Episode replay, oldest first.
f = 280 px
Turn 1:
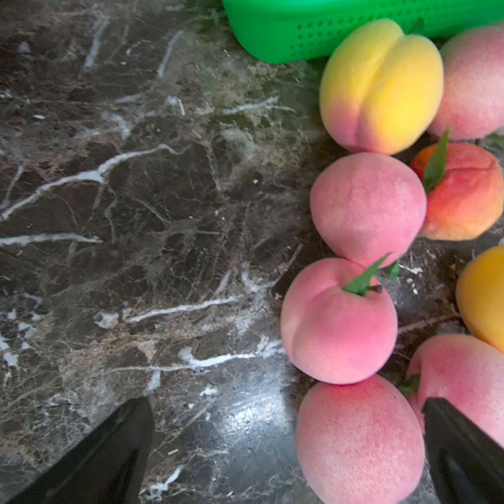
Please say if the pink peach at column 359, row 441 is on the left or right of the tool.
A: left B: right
B
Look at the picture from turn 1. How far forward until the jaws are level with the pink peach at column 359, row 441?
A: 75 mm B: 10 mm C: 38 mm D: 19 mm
C
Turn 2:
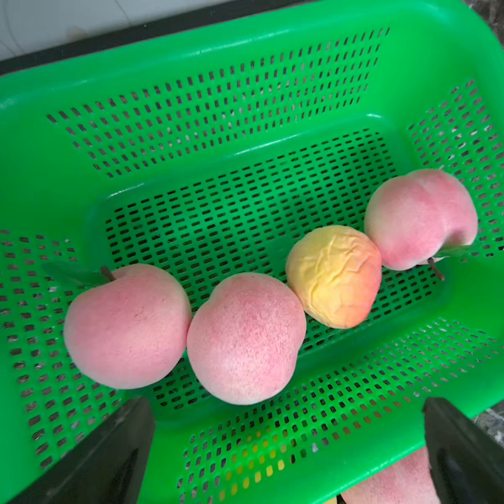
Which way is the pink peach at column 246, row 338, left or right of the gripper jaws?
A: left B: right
A
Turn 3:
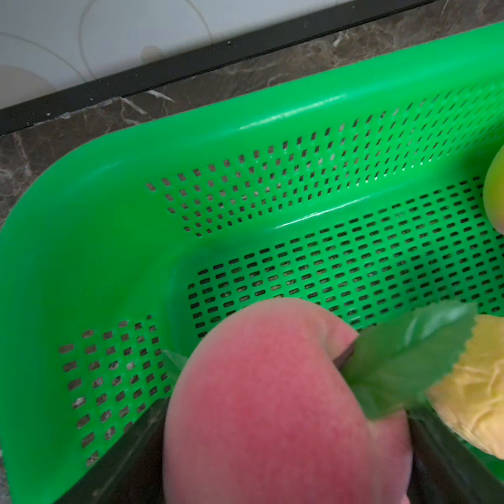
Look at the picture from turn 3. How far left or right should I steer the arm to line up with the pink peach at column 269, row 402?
left by 4 mm
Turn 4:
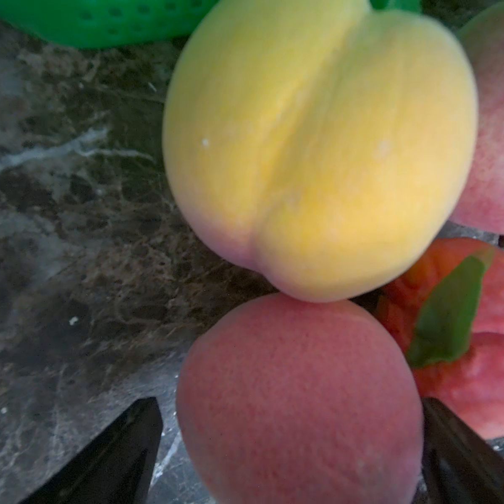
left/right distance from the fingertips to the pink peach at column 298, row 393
right by 3 mm
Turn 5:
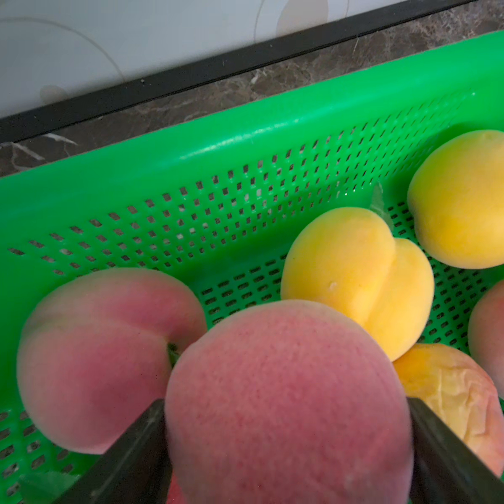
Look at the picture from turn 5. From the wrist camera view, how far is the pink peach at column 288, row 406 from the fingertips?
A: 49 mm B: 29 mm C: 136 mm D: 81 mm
B
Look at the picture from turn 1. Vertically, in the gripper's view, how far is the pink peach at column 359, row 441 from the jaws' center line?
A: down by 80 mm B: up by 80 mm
A
